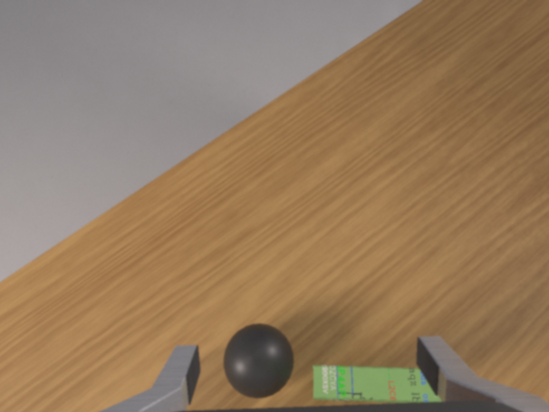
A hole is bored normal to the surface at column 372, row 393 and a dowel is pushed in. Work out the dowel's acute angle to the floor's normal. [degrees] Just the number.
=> 0
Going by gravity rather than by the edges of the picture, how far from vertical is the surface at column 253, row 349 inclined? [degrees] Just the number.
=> 80
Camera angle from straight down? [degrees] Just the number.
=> 28
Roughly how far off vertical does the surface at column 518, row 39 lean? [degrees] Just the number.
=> 90
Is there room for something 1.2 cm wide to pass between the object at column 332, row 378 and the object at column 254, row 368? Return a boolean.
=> true
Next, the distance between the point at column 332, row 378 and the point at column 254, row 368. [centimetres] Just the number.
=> 10.1
